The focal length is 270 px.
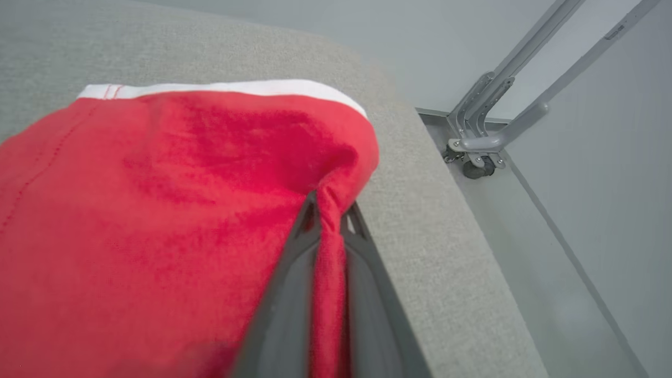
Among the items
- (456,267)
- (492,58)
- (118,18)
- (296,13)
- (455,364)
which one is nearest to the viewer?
(455,364)

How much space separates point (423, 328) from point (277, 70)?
0.206 metres

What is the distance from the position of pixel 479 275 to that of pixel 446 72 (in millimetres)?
683

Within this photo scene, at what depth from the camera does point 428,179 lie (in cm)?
20.8

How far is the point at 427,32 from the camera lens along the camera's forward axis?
0.617 m

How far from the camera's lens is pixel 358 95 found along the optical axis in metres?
0.238

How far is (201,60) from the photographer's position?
19.5 cm

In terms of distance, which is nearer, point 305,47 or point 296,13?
point 305,47

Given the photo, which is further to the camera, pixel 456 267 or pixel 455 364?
pixel 456 267

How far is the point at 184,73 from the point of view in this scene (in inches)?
7.12

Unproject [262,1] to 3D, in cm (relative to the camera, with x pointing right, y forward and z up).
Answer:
(-14.0, 50.3, 35.7)

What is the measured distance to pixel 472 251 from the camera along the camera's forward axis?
0.601 ft

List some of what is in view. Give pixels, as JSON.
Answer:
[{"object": "caster", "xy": [477, 158]}]

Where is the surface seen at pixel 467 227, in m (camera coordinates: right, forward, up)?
(0.094, 0.195, -0.027)

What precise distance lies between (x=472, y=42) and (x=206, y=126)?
2.425 feet

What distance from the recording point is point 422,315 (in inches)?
5.60

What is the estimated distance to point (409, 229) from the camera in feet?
0.566

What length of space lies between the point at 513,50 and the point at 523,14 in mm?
86
